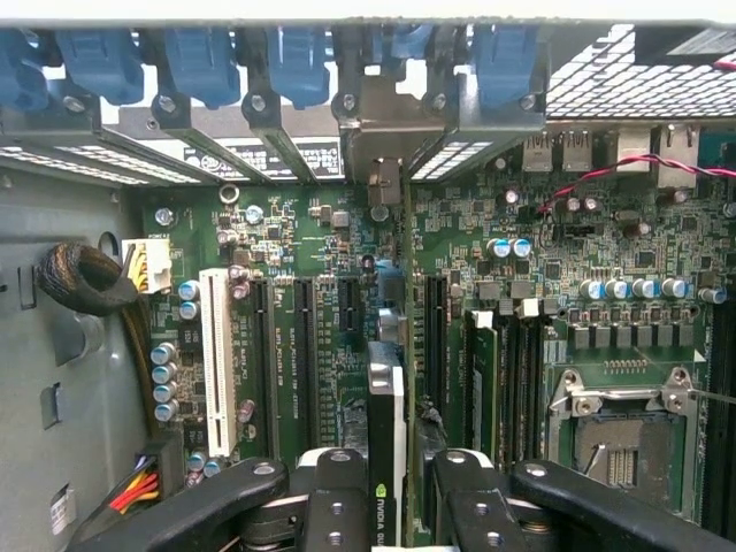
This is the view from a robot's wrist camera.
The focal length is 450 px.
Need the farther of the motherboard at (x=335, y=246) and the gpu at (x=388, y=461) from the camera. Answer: The motherboard sits farther back.
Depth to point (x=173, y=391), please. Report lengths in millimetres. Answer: Depth: 212 millimetres.
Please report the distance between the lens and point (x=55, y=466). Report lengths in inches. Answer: 6.2 inches, roughly.
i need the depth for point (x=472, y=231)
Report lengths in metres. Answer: It's 0.214 metres away.
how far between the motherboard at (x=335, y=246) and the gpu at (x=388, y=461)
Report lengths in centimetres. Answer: Approximately 10.5 centimetres.
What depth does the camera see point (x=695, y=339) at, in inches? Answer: The camera is 8.8 inches from point (x=695, y=339).
